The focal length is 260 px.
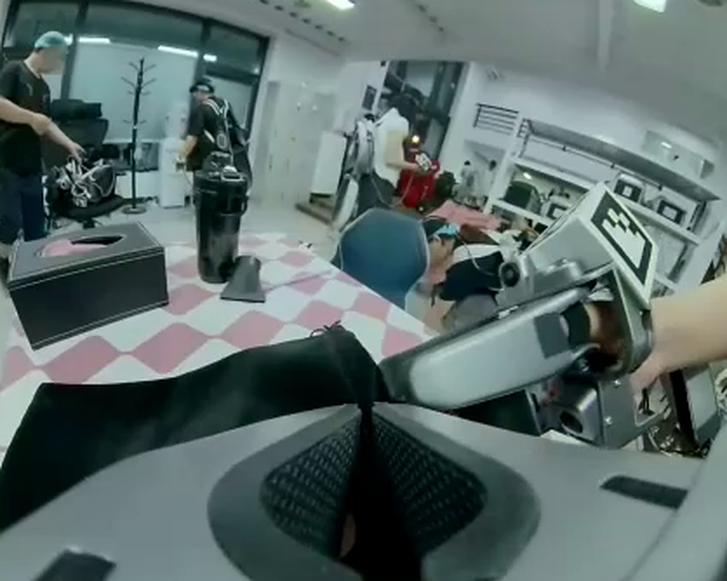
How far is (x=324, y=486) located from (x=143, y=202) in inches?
152.41

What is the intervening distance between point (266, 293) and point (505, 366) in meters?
0.41

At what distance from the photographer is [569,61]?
1791mm

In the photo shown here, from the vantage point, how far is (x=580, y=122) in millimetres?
2952

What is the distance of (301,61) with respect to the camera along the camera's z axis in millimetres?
2980

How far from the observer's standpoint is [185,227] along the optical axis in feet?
7.87

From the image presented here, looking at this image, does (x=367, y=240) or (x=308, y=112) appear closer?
(x=367, y=240)

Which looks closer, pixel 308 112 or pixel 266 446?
pixel 266 446

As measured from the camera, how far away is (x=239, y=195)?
36.9 cm

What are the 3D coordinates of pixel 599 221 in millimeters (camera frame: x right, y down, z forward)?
(135, -37, 118)

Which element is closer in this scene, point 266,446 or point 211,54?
point 266,446

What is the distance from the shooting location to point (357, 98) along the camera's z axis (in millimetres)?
3757

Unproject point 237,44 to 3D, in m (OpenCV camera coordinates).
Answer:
(-1.707, -3.272, 2.477)

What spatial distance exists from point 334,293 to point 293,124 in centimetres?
361.7

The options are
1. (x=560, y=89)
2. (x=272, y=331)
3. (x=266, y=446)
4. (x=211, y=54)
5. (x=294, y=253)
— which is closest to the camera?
(x=266, y=446)

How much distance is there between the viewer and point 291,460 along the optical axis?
2.71 inches

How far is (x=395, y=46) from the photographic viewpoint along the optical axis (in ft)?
9.04

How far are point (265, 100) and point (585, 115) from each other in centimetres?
482.4

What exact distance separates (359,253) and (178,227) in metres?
2.25

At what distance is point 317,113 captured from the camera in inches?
130.75

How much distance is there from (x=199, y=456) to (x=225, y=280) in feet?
1.41

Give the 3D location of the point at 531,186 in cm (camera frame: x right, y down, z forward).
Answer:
(154.6, -93.4, 206.5)

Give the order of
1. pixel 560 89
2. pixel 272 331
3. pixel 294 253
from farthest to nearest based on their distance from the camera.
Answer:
pixel 560 89, pixel 294 253, pixel 272 331
